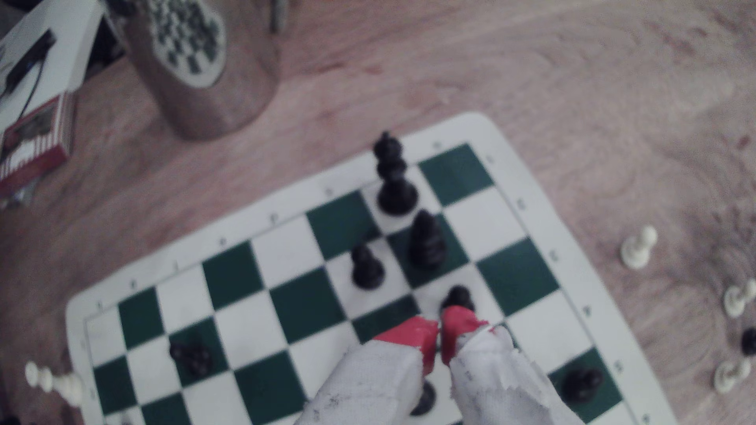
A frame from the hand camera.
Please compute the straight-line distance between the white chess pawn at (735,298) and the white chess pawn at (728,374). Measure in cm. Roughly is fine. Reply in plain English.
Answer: Best guess: 5 cm.
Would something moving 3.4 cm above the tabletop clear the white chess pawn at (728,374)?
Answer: Yes.
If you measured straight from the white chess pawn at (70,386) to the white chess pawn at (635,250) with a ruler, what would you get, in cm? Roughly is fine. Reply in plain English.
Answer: It comes to 37 cm.
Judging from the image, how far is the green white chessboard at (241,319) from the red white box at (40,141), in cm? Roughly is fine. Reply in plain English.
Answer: Somewhere around 30 cm.
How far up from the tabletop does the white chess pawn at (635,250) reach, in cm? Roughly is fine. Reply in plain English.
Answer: I'd say 3 cm.
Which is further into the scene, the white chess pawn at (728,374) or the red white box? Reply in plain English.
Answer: That would be the red white box.
